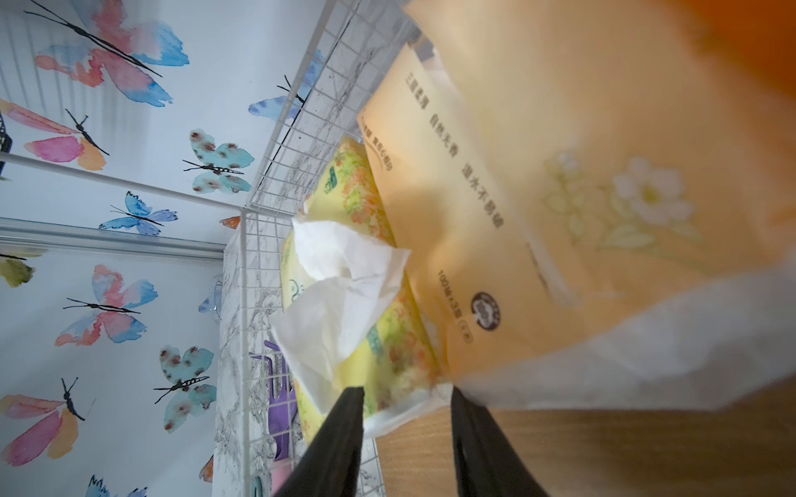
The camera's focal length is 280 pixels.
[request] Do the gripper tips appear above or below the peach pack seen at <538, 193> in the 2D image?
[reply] below
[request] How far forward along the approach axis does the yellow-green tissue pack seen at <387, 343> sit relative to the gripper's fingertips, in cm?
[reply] 1.3
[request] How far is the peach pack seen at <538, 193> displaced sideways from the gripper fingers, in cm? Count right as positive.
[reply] 3.4
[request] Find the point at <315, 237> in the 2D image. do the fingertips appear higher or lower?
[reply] lower
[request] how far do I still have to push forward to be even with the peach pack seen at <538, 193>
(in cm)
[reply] 0.6
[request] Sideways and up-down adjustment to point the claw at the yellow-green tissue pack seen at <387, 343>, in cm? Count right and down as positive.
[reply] (-0.5, -1.4)
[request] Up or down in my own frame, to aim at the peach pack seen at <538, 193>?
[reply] up
